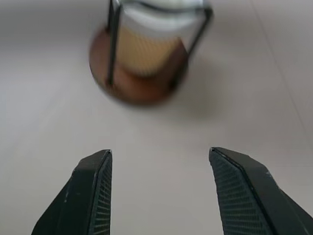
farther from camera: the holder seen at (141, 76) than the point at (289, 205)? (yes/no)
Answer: Yes.
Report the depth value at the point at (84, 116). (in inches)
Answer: 10.9 in.
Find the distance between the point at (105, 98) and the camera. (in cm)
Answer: 28.7 cm.
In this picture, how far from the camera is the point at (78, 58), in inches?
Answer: 11.6 in.
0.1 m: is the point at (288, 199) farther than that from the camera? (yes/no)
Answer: No.
